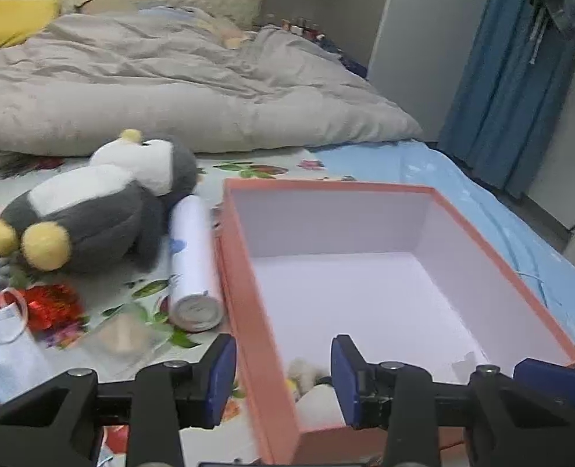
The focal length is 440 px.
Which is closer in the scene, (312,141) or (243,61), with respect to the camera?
(312,141)

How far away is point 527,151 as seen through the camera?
213.7 cm

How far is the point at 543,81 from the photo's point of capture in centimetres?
188.7

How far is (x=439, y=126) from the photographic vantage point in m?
2.495

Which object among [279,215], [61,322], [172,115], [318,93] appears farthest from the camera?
[318,93]

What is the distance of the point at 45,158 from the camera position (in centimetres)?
68.7

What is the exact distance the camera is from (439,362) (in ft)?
1.598

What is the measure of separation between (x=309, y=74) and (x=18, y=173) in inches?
32.65

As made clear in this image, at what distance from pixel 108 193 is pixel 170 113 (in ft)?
1.043

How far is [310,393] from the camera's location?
37.6 centimetres

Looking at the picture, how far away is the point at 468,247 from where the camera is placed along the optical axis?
21.14 inches

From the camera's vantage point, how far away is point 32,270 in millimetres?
457

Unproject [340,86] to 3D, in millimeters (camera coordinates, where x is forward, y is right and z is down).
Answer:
(1137, 145, -403)

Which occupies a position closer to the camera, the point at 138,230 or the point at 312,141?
the point at 138,230

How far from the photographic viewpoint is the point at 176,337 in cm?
45.9

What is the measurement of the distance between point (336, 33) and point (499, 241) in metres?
1.765

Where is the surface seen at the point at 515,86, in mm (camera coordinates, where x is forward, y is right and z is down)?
(2011, 1224, -797)

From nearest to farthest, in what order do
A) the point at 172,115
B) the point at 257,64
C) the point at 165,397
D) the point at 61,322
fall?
the point at 165,397 < the point at 61,322 < the point at 172,115 < the point at 257,64

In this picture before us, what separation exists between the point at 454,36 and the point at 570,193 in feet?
3.530

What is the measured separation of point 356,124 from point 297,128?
166 mm

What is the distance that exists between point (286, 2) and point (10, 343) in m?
2.140

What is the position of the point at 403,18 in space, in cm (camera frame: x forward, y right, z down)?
(187.6, 56.5, -104.9)

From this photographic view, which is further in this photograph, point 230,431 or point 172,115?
point 172,115
